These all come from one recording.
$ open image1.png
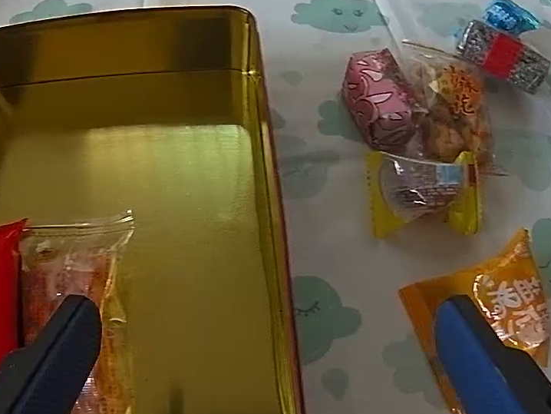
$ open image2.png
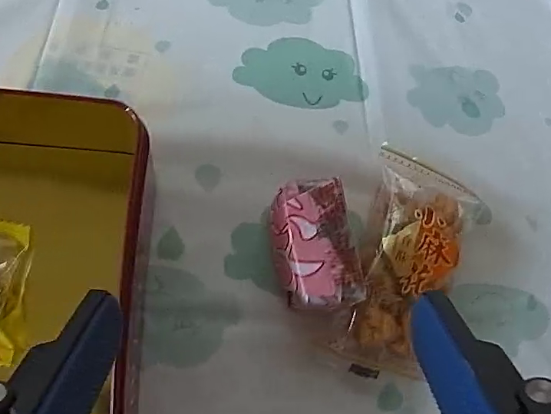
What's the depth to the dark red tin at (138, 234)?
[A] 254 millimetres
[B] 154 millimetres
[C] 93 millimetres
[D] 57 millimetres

[B]

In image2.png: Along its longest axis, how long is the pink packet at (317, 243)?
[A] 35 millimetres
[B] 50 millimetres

[B]

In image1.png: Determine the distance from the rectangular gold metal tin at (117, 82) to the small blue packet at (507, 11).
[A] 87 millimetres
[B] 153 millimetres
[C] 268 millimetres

[C]

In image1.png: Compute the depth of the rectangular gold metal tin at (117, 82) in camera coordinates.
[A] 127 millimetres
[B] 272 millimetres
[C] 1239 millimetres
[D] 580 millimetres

[B]

